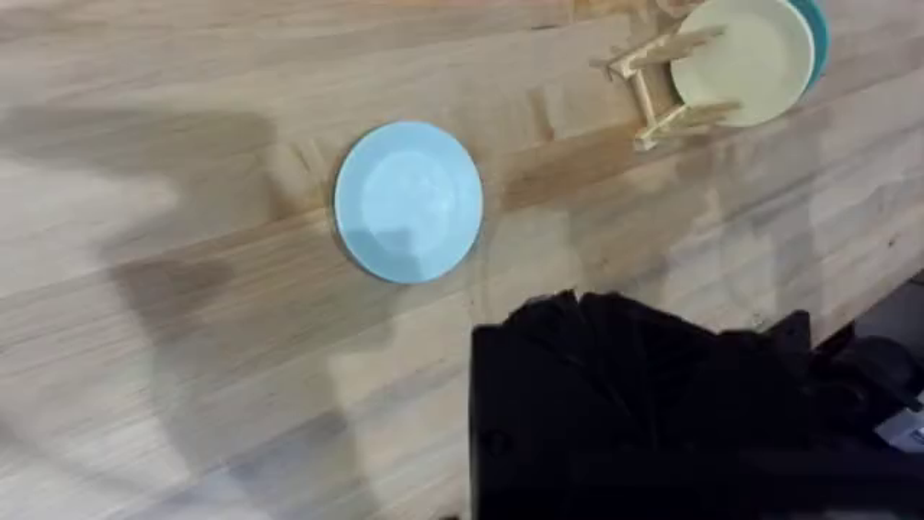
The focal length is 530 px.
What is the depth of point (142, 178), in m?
0.297
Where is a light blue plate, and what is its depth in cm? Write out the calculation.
Location: (409, 182)
Opposite edges: (407, 122), (407, 282)
Size in pixels = 282 - 122 = 160 px
Physical size ≈ 11.3 cm
Depth = focal length * physical size / size in pixels = 530 * 11.3 / 160 = 37.4 cm
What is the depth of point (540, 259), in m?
0.447
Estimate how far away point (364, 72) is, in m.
0.355
